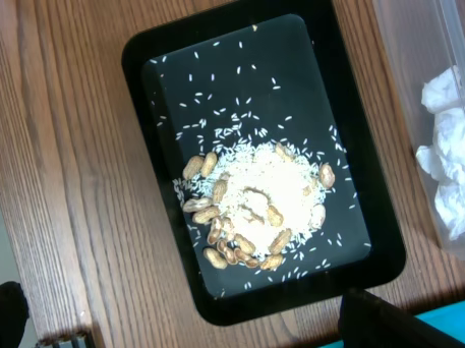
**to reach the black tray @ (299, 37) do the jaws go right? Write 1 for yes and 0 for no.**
1

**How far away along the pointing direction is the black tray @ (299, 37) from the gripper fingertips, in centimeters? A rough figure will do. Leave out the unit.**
28

